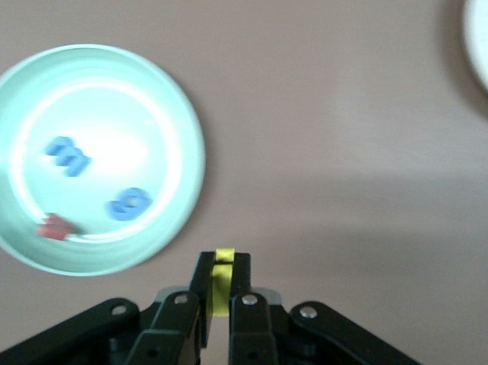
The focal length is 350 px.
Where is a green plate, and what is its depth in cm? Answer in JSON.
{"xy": [84, 151], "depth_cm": 32.0}
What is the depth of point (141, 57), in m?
0.331
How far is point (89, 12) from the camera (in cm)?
33.1
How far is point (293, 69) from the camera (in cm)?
33.7
